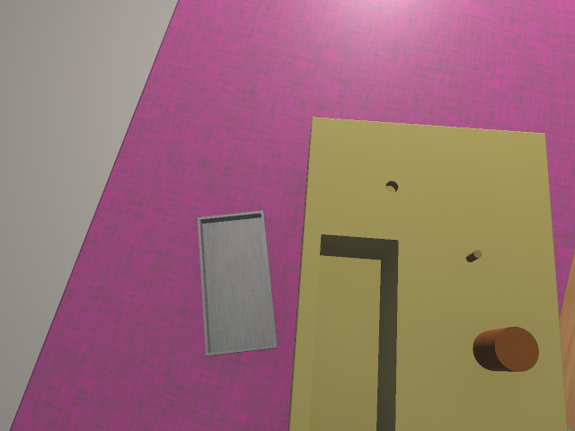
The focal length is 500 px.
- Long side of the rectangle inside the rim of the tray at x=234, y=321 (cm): 8.3
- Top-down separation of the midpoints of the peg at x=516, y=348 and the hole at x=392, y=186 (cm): 9.8
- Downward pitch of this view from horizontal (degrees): 73
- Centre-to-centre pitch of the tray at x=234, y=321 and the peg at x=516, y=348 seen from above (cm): 14.1
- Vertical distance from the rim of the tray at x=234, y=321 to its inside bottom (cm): 1.0
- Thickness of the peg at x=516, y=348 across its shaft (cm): 1.9
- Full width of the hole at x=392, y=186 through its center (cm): 0.7
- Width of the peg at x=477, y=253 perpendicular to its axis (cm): 0.4
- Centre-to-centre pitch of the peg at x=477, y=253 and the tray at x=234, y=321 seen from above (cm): 12.8
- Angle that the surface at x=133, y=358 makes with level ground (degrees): 0
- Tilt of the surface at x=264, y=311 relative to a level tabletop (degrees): 0
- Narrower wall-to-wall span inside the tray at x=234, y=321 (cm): 3.9
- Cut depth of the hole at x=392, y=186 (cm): 0.8
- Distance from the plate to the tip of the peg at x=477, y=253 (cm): 1.1
